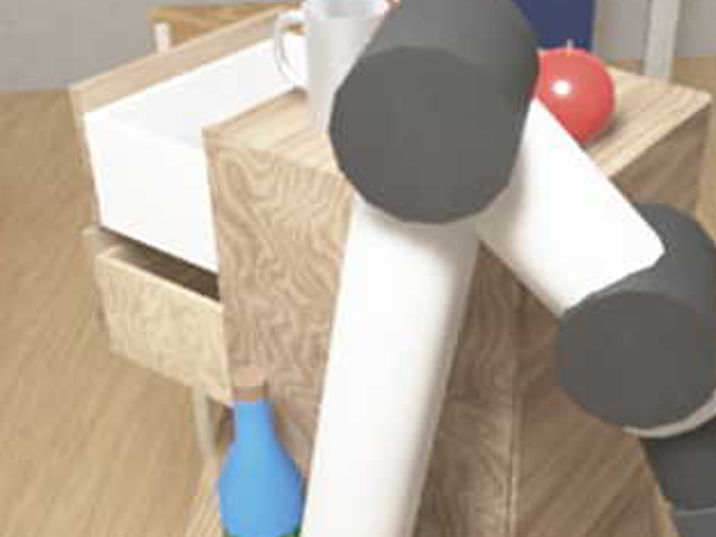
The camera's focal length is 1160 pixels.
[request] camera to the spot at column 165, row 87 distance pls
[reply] The depth at the spot at column 165, row 87 is 116.7 cm.
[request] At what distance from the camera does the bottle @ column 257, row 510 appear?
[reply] The bottle @ column 257, row 510 is at a depth of 101.8 cm.
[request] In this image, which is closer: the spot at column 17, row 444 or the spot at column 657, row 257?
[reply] Checking the spot at column 17, row 444 against the spot at column 657, row 257, the one with less depth is the spot at column 657, row 257.
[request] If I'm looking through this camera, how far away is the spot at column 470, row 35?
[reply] Looking through the camera, the spot at column 470, row 35 is about 62.2 cm away.
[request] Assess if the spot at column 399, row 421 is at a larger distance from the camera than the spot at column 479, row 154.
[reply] yes
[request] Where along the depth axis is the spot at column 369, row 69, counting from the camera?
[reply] The camera is separated from the spot at column 369, row 69 by 61.0 cm.
